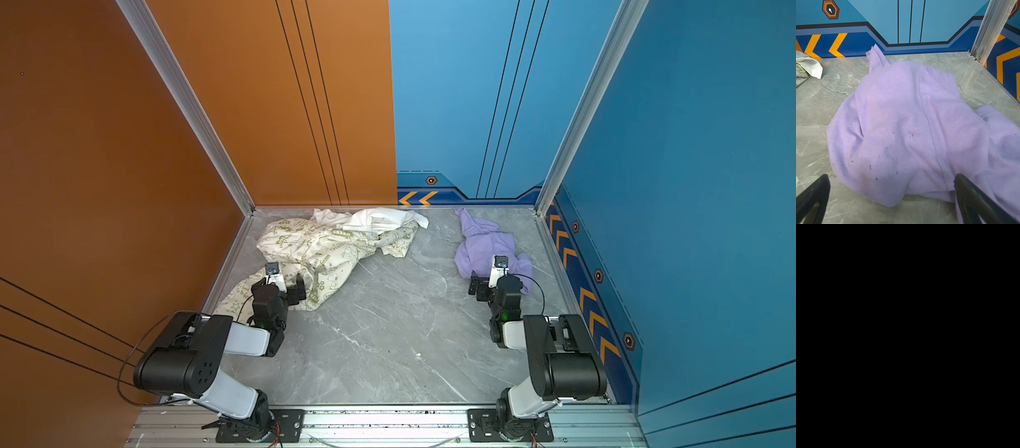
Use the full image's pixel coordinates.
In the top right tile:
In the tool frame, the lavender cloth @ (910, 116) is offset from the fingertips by 2.2 centimeters to the right, 1.4 centimeters up and 6.5 centimeters forward.
